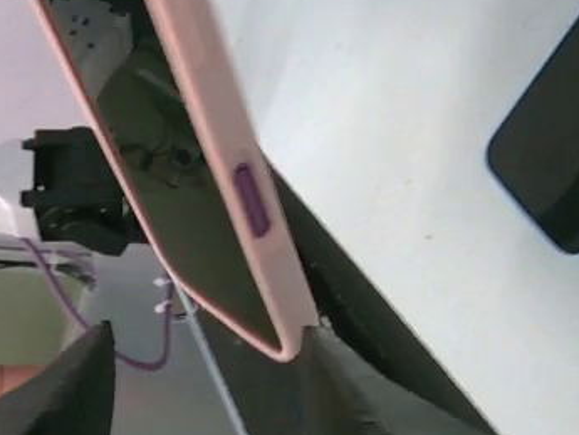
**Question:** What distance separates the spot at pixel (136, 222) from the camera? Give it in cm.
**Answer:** I'd estimate 51.0 cm.

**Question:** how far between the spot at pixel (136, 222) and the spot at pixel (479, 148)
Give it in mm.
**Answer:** 287 mm

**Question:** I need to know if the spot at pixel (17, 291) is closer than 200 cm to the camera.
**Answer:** Yes.

